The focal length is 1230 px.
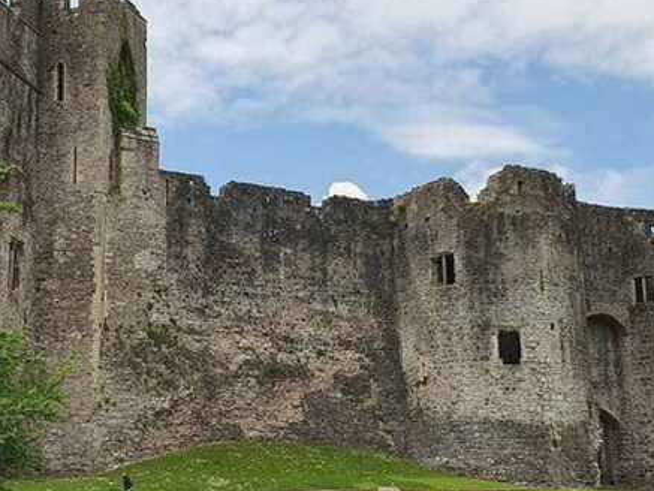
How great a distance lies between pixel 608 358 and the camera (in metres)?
53.9

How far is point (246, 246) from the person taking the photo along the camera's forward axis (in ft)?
158

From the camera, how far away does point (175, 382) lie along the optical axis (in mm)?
44395

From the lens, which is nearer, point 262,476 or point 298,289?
point 262,476

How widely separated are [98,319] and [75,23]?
433 inches

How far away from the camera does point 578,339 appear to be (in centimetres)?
4935

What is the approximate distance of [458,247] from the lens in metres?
49.3

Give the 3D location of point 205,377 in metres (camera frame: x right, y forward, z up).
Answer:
(-4.51, 45.59, -4.92)

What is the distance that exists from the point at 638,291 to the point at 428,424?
42.6ft

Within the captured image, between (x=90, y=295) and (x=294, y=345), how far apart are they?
361 inches

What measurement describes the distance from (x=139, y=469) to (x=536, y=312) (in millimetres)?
16737

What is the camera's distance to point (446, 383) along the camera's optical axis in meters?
48.1

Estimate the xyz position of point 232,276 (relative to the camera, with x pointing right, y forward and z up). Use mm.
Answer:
(-3653, 47542, -1187)

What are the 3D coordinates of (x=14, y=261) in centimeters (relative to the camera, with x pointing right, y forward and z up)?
(-1064, 4148, -53)

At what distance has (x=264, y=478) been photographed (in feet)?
134

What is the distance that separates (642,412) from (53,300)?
2613cm

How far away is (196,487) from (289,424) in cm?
902

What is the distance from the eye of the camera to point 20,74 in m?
42.7

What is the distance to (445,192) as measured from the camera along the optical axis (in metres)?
50.2
